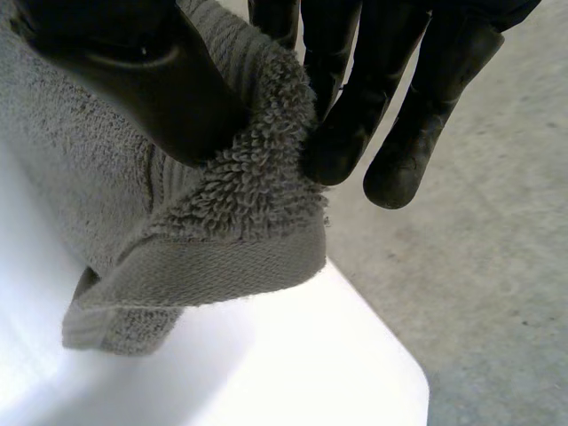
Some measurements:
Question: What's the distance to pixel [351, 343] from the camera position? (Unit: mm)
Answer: roughly 586 millimetres

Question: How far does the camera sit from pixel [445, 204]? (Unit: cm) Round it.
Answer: roughly 62 centimetres

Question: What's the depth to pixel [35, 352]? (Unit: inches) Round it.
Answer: roughly 11 inches

